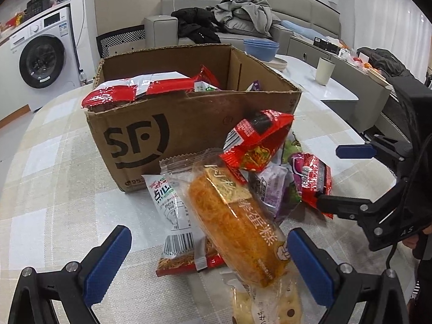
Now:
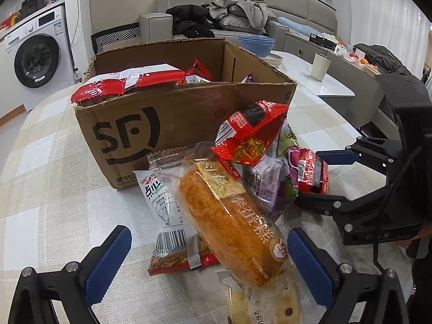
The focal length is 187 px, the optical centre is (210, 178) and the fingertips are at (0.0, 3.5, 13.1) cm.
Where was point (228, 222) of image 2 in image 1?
[235, 225]
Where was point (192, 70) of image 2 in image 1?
[199, 76]
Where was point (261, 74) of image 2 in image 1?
[267, 82]
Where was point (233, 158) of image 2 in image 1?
[240, 165]
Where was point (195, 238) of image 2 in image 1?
[203, 240]
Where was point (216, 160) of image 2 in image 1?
[224, 166]
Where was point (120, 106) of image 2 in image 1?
[131, 113]
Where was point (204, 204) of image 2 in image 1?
[213, 209]
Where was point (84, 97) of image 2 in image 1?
[95, 102]
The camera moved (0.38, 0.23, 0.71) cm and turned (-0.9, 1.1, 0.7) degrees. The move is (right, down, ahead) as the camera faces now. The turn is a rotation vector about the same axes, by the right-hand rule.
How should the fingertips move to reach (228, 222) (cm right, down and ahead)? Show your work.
Match in image 1: (235, 225)
Lens distortion: small
With the camera's turn undone = (235, 225) rotated by (0.9, -1.1, -0.7) degrees = (232, 221)
Shift in x = 232 - 228 = 4 px, too small to triangulate
Depth by eye: about 11.9 cm
Right of the camera = (x - centre x) * depth / focal length = (228 - 210) * 11.9 / 187 = 1.1 cm
Down from the camera = (y - centre y) * depth / focal length = (222 - 178) * 11.9 / 187 = 2.8 cm
From the fingertips = (right, down, depth) - fingertips = (1.1, 2.8, 11.9) - (0.0, 3.5, 13.1) = (1.1, -0.7, -1.2) cm
Between the fingers? yes
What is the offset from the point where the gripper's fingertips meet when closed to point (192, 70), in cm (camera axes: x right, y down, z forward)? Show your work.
Match in image 1: (199, 76)
Lens distortion: too large to triangulate
Depth by eye: about 23.7 cm
Right of the camera: about -2.6 cm
Down from the camera: about -15.7 cm
From the fingertips = (right, down, depth) - fingertips = (-2.6, -15.7, 23.7) - (0.0, 3.5, 13.1) = (-2.6, -19.2, 10.6) cm
Between the fingers? no
